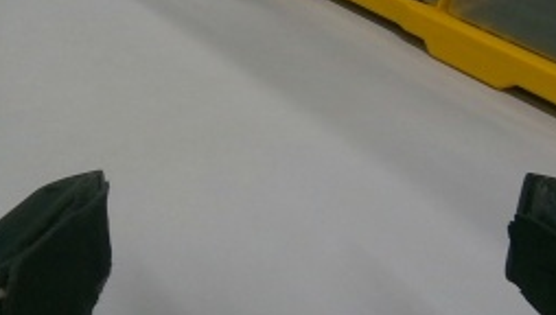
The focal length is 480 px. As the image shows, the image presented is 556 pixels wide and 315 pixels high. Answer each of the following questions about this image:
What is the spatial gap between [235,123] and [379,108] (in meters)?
0.082

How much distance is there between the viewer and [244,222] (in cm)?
18.0

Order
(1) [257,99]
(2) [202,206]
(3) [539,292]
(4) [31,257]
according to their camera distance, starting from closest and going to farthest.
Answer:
(4) [31,257], (3) [539,292], (2) [202,206], (1) [257,99]

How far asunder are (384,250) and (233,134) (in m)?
0.087

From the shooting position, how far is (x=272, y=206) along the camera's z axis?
0.189 metres

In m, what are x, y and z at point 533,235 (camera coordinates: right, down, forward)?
(0.047, 0.014, 0.089)

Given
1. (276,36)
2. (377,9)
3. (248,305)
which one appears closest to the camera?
(248,305)

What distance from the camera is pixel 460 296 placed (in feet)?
0.552

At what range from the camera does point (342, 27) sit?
33.4 centimetres

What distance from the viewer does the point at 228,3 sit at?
0.338 metres

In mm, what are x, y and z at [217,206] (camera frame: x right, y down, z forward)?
(-23, 19, 184)

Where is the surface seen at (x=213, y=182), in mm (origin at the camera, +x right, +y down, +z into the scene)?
(-27, 10, 194)

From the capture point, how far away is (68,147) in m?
0.196

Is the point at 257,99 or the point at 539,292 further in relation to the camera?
the point at 257,99

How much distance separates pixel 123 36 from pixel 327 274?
19.1 centimetres

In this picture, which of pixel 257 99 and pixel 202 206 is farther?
pixel 257 99

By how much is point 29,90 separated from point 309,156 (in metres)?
0.136

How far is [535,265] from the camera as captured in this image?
0.288ft

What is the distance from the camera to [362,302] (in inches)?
6.29

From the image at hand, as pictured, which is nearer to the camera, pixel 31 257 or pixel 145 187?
pixel 31 257

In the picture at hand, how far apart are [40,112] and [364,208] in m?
0.149

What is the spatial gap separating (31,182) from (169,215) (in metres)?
0.055

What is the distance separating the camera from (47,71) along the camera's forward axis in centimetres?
23.7
